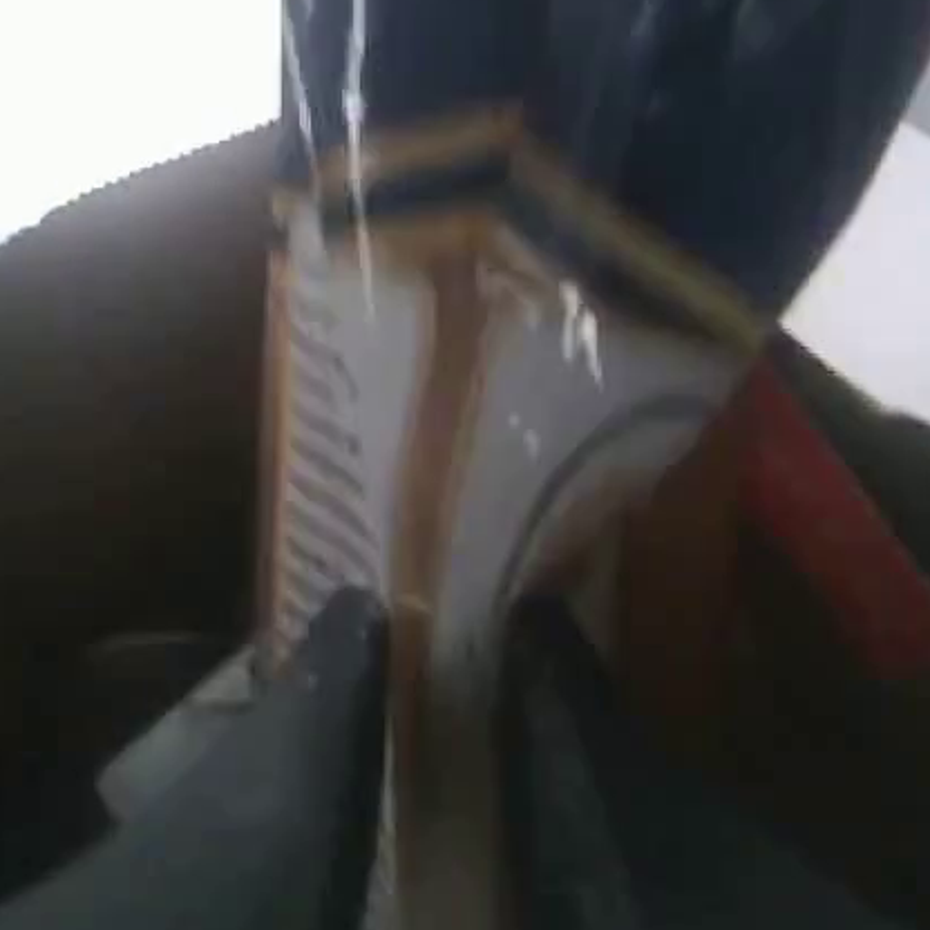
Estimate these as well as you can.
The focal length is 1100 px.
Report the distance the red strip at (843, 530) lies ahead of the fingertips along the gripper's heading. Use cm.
1.5 centimeters
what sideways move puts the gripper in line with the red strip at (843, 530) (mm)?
right by 48 millimeters
